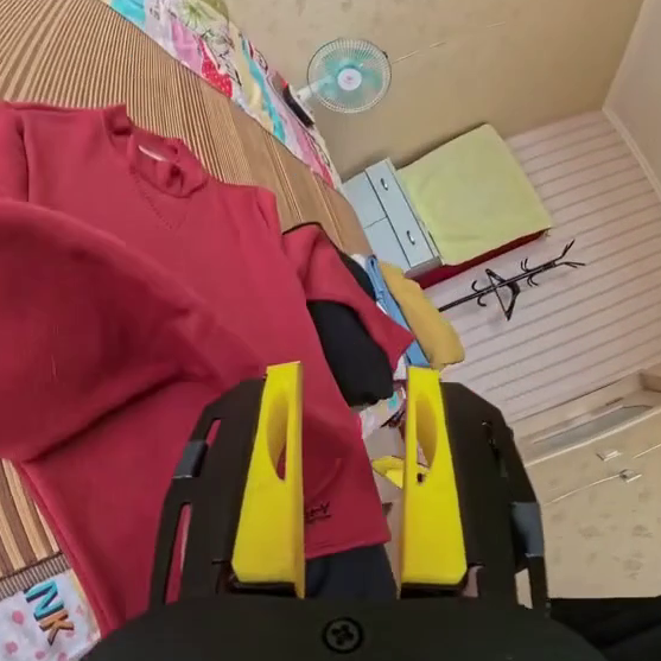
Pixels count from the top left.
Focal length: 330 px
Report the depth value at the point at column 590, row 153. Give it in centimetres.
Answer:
257.2 cm
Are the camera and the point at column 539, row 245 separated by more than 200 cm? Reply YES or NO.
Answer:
YES
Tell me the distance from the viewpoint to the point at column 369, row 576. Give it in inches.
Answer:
18.3 in
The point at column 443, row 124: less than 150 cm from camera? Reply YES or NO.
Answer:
NO
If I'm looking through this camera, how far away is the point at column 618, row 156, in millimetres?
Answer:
2432 mm
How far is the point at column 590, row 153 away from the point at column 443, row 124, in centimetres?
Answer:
164.0 cm
